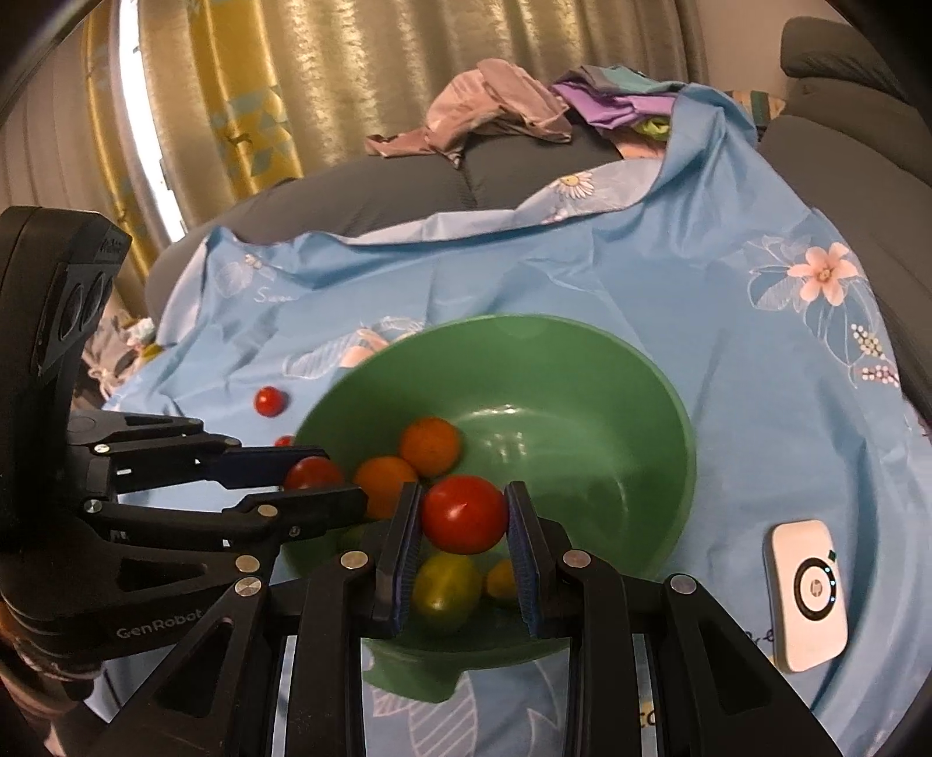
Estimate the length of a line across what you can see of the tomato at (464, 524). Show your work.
Physical size ≈ 2.5 cm
Opposite edges: (464, 475), (464, 554)
Size in pixels = 554 - 475 = 79 px
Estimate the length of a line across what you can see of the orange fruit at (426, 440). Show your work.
Physical size ≈ 3.9 cm
Opposite edges: (410, 425), (453, 465)
Size in pixels = √((453 - 410)² + (465 - 425)²) = 59 px
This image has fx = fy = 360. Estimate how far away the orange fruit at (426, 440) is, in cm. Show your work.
Depth = focal length · physical size / size in pixels = 360 · 3.9 / 59 = 23.8 cm
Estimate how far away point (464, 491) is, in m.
0.107
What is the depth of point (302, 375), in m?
0.346
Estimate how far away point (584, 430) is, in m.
0.223
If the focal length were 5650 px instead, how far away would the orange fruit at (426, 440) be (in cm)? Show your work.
Depth = focal length · physical size / size in pixels = 5650 · 3.9 / 59 = 373.5 cm
